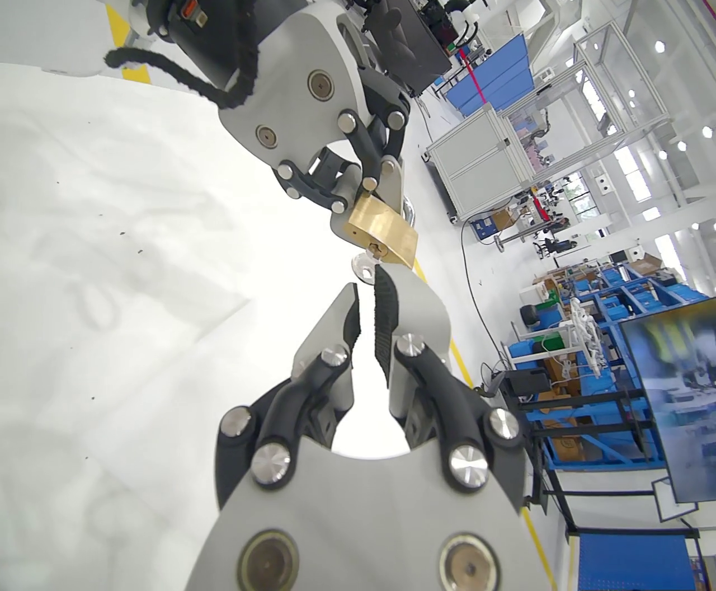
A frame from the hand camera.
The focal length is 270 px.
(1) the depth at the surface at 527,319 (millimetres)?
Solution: 3792
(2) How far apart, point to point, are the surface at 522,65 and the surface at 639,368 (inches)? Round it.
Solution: 252
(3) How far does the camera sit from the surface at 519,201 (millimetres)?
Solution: 3349
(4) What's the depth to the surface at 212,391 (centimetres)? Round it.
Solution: 26
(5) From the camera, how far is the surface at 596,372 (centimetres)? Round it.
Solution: 228
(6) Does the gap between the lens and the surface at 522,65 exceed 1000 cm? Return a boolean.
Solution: False
